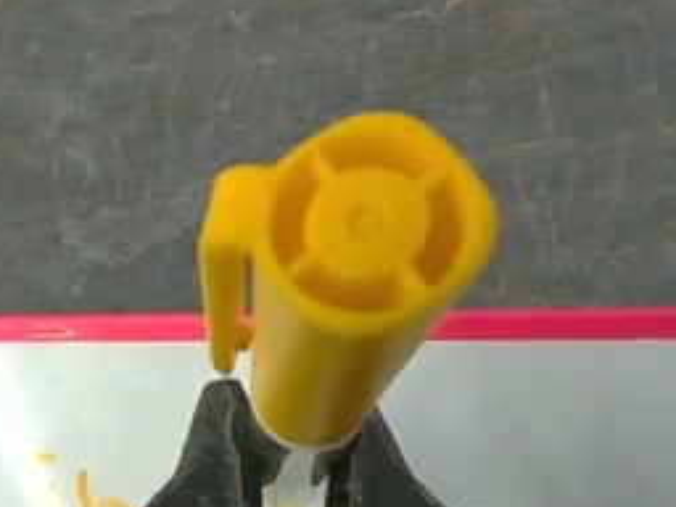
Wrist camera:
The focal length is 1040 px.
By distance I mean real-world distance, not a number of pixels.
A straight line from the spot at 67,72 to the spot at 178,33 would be seven centimetres long.
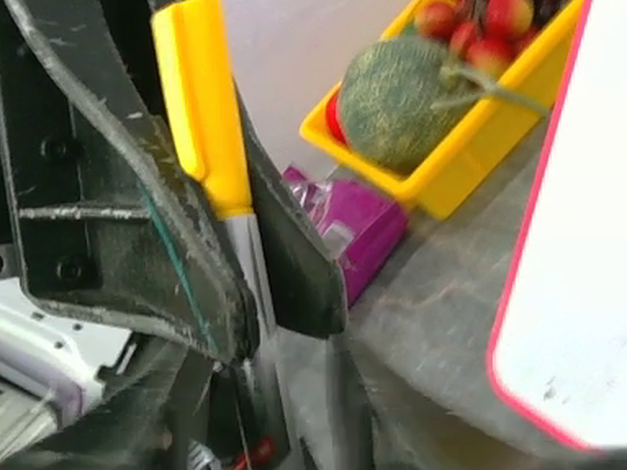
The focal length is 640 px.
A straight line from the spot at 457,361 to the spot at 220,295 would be thirty-eight centimetres long.
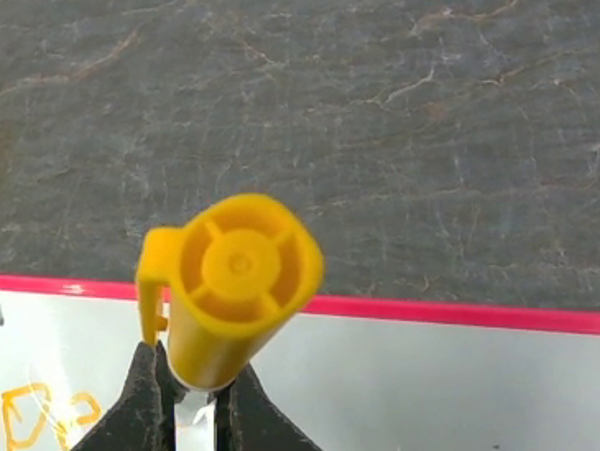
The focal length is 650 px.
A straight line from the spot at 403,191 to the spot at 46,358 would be twenty-eight centimetres long.
